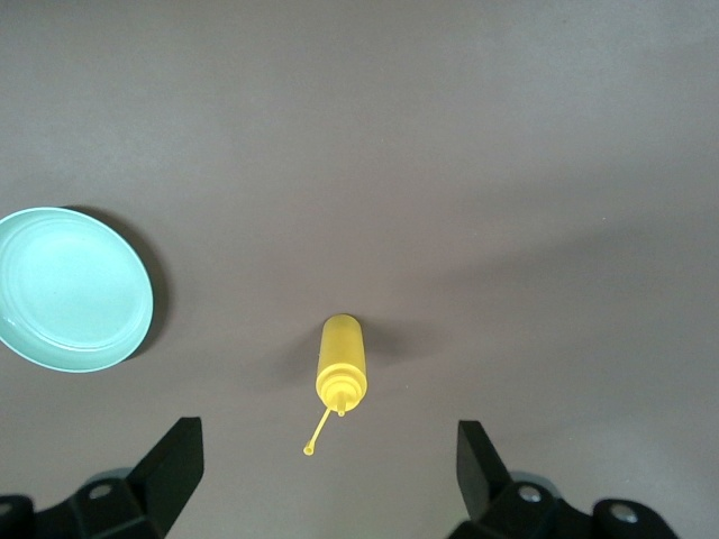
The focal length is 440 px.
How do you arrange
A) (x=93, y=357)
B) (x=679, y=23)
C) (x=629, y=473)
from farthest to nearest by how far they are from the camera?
1. (x=629, y=473)
2. (x=93, y=357)
3. (x=679, y=23)

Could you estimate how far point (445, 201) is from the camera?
497 mm

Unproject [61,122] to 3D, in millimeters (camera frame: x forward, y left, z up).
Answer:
(466, 326, 161)

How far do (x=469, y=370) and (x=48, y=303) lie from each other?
0.520m

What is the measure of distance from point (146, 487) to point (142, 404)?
51.7 centimetres

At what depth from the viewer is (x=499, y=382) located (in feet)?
1.852

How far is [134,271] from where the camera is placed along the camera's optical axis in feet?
1.638

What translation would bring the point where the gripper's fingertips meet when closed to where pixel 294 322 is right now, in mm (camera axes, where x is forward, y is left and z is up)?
(371, 72, -4)

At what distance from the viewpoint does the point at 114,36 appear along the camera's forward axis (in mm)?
445

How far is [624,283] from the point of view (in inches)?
20.92

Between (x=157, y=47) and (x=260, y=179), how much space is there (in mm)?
167

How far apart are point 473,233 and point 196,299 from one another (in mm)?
340

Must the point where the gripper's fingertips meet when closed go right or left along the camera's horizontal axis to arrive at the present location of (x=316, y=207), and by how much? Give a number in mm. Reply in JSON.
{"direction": "left", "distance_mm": 42}

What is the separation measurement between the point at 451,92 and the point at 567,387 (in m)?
0.402

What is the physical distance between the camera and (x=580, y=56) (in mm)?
460

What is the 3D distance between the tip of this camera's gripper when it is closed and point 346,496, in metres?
0.515

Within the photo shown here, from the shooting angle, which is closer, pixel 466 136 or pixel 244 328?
pixel 466 136

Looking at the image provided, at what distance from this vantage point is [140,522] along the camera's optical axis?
0.091 m

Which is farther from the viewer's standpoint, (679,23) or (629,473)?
(629,473)

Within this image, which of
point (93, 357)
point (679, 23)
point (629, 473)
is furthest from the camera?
point (629, 473)

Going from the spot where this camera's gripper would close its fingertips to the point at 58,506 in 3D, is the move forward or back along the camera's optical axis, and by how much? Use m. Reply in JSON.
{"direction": "back", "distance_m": 0.058}

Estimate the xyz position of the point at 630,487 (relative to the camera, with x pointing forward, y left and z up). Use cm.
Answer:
(61.6, -38.5, -31.1)

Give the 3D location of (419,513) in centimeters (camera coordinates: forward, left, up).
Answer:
(62.0, -8.2, -34.9)

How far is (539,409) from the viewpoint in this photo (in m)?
0.577

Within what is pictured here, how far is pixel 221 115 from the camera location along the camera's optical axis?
46.8 cm

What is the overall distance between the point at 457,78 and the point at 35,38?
44.0 centimetres

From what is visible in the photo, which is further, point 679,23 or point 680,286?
point 680,286
